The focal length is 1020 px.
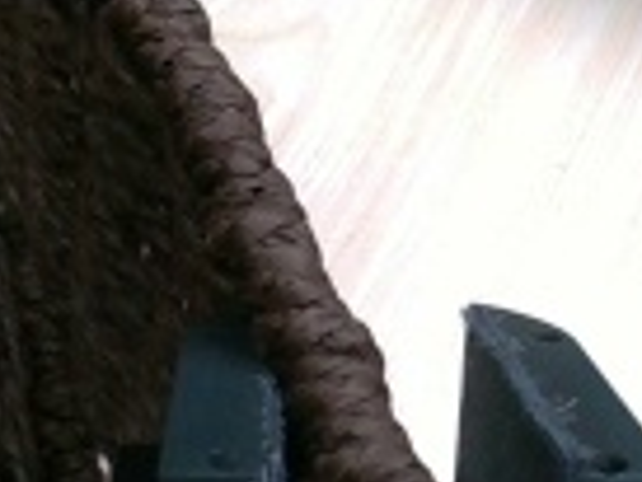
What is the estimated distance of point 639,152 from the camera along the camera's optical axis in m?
0.29

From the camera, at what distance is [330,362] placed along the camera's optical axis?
89 mm

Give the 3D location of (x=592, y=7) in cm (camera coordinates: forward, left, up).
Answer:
(31.9, -8.2, 7.0)

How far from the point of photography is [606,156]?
0.937ft

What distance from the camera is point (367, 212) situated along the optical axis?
253mm

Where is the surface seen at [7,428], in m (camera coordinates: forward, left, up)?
(0.195, 0.062, -0.037)

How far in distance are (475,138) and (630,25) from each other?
7.8 cm

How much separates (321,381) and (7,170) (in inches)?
5.78

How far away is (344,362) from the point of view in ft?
0.29

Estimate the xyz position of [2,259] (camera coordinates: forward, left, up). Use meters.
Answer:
(0.214, 0.068, -0.004)

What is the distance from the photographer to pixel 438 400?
228 mm

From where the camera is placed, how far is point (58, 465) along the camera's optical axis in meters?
0.19

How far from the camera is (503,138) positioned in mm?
279

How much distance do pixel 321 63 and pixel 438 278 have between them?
0.07 meters

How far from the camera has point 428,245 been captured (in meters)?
0.25
